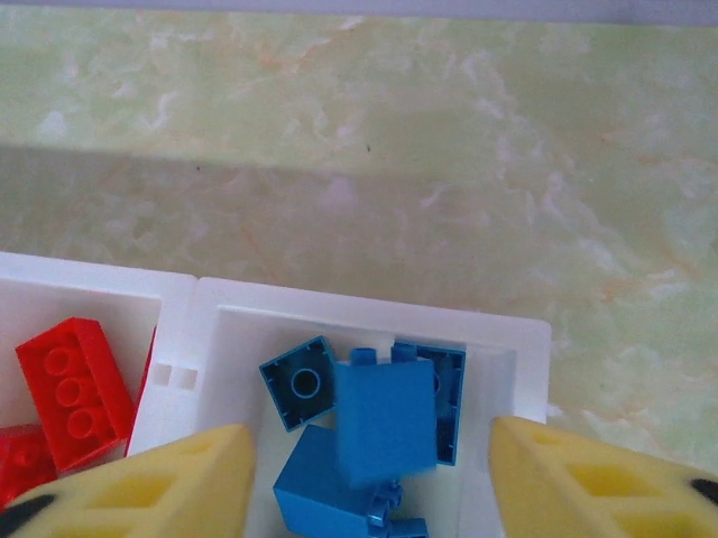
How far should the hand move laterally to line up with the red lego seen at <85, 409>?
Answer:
Left: 13.0 centimetres.
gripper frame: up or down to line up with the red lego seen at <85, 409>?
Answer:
Down.
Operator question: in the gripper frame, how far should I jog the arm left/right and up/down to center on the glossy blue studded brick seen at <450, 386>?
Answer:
Right: 3.5 centimetres; down: 4.7 centimetres.
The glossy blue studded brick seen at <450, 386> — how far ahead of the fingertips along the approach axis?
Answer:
7.5 centimetres.
